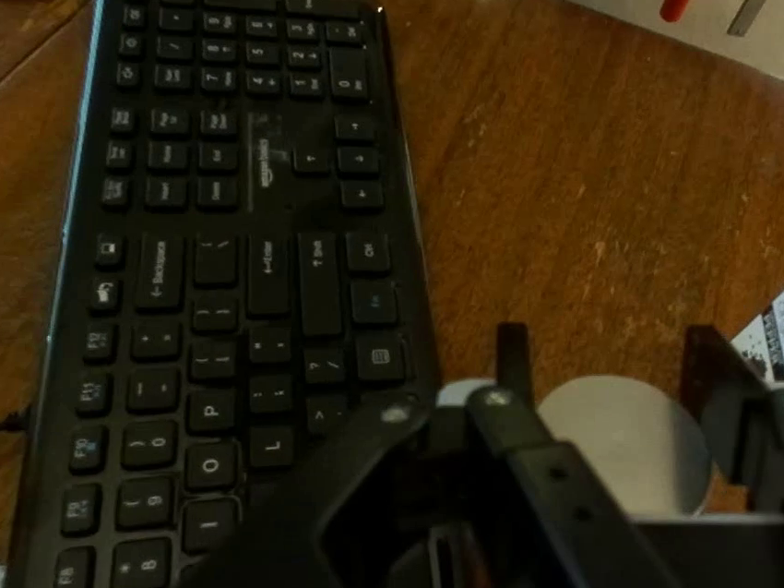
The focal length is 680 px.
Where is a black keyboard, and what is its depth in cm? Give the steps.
Position in the image: (240, 325)
Edge pixels: (56, 289), (434, 348)
Size in pixels = √((434 − 56)² + (348 − 289)²) = 383 px
Physical size ≈ 13.7 cm
Depth = focal length × physical size ÷ size in pixels = 680 × 13.7 ÷ 383 = 24.3 cm
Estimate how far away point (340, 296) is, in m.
0.261
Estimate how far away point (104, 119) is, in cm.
28.1
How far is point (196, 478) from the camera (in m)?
0.214
